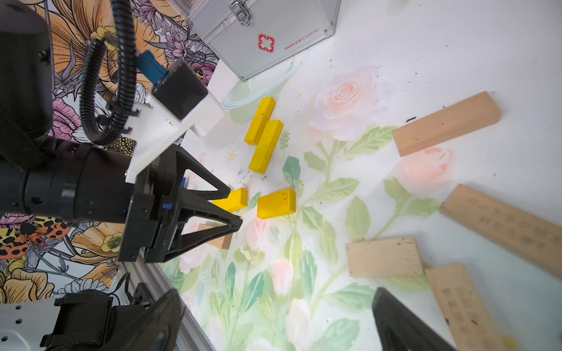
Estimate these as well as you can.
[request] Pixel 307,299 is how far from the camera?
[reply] About 9 in.
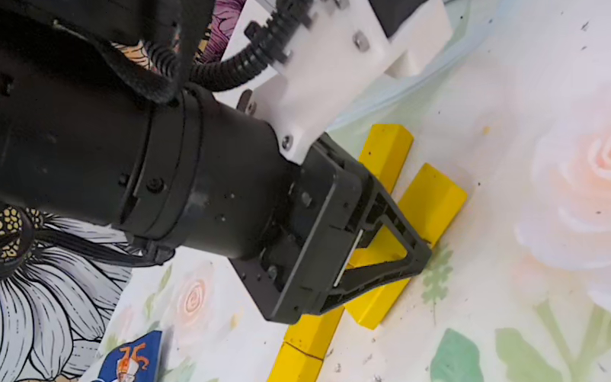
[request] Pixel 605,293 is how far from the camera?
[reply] About 8 in.
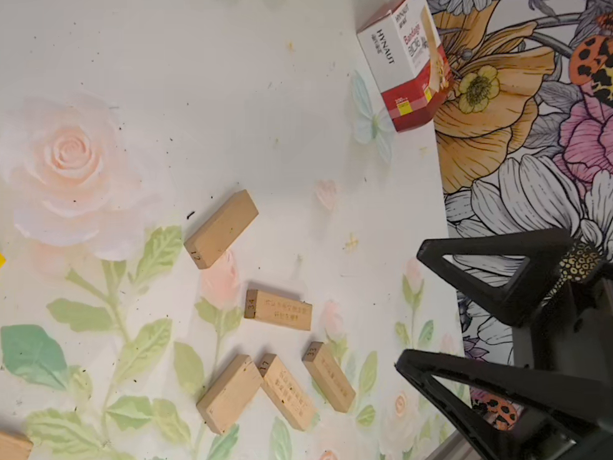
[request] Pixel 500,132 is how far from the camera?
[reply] About 29 in.
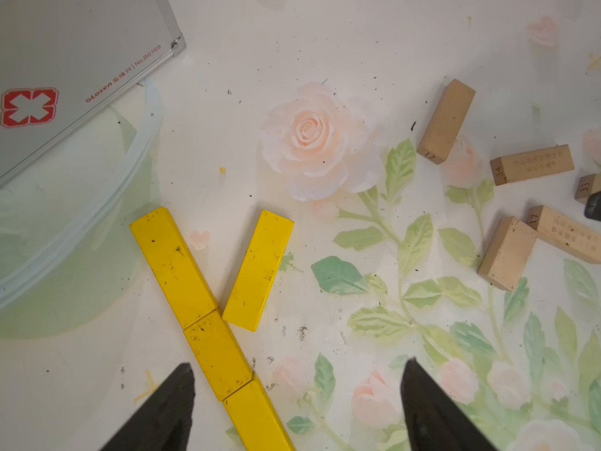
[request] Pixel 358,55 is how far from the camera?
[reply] About 11 in.
